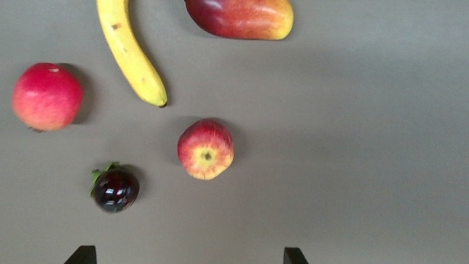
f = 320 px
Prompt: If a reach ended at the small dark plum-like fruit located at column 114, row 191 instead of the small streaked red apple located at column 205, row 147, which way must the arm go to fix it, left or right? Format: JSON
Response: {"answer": "right"}

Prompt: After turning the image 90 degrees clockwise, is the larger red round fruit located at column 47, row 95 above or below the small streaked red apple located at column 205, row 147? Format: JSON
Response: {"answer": "above"}

